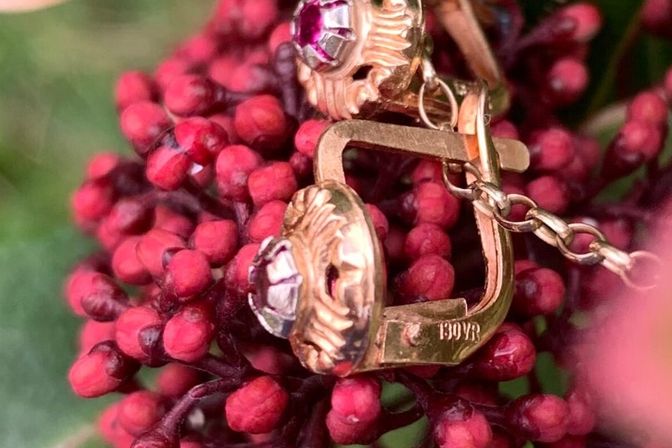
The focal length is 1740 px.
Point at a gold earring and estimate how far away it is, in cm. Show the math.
Location: (349, 256)
Edge pixels: (295, 352), (488, 104)
Span in the image = sqrt((488 - 295)^2 + (352 - 104)^2) = 314 px
True span ≈ 1.4 cm
Distance from the camera = focal length * true span / span in the image = 1740 * 1.4 / 314 = 7.8 cm
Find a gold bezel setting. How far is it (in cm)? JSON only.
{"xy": [321, 279], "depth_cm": 7.8}
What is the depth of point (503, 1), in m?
0.10
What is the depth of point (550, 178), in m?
0.09
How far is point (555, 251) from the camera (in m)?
0.09
